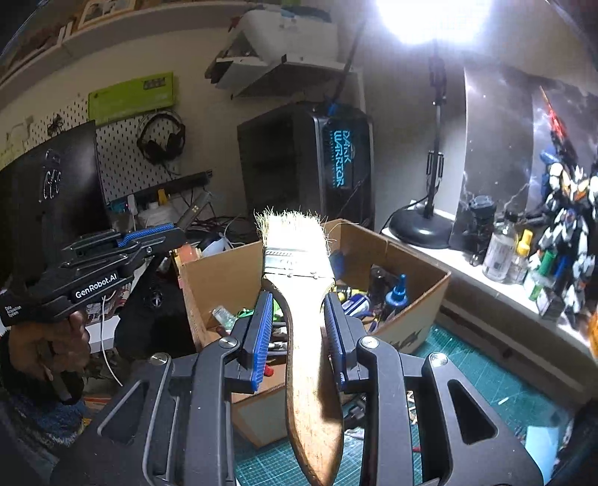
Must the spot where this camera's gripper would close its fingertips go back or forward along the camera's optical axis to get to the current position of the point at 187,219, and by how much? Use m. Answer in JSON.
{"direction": "forward", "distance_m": 0.067}

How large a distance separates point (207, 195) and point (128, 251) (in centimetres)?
9.5

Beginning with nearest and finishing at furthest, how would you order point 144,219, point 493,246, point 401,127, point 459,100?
point 493,246
point 459,100
point 401,127
point 144,219

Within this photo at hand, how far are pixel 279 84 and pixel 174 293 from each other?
0.69m

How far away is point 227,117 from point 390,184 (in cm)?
67.6

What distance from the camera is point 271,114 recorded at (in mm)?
523

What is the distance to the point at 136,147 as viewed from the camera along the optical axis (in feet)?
2.27

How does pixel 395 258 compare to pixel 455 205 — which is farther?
pixel 455 205

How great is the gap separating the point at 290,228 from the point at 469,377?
394 mm

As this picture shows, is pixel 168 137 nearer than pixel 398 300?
No

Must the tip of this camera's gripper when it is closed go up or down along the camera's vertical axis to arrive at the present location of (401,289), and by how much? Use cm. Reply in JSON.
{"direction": "down", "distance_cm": 3.9}

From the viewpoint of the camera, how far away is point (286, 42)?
39.7cm

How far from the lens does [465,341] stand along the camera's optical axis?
0.33 m

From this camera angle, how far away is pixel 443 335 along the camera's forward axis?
0.36 m

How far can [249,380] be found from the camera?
67 millimetres

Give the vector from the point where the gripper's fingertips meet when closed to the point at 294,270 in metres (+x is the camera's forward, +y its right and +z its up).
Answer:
(0.005, -0.003, 0.019)

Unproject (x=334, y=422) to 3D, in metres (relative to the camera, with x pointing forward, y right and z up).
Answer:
(0.066, 0.014, -0.068)

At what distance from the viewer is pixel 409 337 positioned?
0.925ft

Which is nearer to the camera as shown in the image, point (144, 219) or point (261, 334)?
point (261, 334)

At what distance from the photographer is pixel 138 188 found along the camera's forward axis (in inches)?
30.03

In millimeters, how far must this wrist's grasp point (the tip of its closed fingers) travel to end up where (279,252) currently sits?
35

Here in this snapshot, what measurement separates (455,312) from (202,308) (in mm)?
512

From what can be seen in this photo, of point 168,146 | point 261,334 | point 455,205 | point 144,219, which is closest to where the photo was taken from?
point 261,334

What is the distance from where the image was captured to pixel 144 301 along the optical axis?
47.8 cm

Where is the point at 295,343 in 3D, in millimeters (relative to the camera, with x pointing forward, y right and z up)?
(96, -1, -46)

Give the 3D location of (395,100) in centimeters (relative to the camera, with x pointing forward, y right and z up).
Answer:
(47.5, 25.3, 36.1)

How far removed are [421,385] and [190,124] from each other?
38.59 inches
